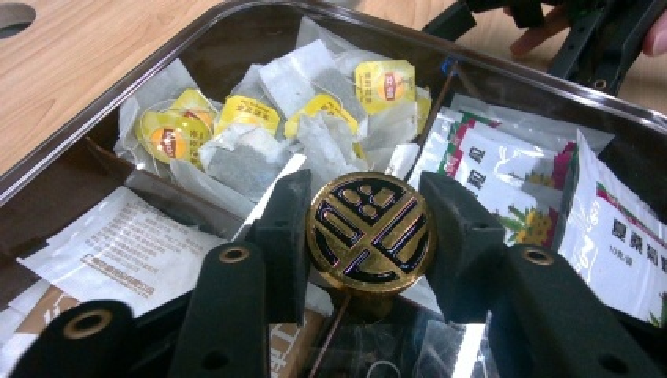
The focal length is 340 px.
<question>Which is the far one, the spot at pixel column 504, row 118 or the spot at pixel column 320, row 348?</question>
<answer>spot at pixel column 504, row 118</answer>
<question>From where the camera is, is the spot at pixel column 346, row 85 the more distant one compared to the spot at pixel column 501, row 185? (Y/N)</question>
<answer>Y</answer>
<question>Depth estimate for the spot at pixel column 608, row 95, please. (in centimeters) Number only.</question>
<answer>15.9</answer>
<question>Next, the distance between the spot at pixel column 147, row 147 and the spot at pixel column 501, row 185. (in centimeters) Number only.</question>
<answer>14.9</answer>
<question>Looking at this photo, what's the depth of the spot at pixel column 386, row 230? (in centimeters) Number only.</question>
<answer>8.3</answer>
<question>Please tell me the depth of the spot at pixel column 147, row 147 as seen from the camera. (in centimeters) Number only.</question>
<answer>14.3</answer>
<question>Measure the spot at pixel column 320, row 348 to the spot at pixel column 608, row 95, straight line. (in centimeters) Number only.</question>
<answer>17.1</answer>
